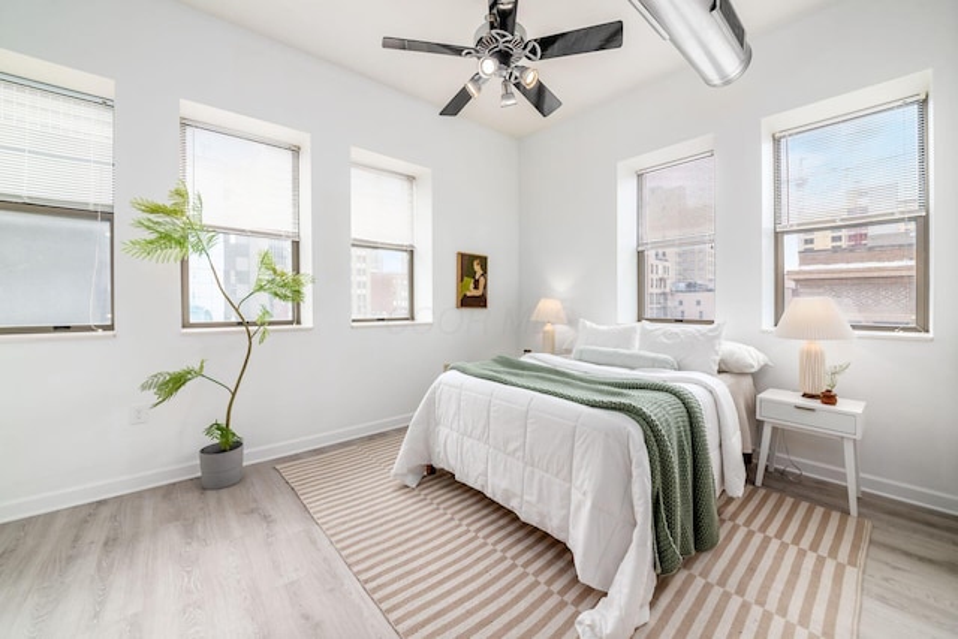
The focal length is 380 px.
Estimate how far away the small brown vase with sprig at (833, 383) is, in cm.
233.9
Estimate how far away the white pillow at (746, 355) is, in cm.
262.9
